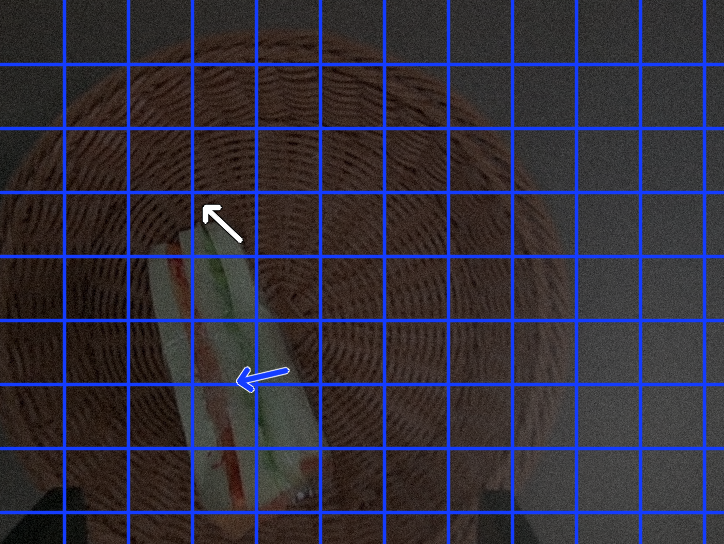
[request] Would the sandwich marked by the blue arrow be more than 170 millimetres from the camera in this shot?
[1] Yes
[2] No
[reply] 1
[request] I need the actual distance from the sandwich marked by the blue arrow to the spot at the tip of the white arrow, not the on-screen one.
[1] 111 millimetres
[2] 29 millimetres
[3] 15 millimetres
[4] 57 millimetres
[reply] 1
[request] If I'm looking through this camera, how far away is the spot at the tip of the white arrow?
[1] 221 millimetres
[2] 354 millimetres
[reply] 2
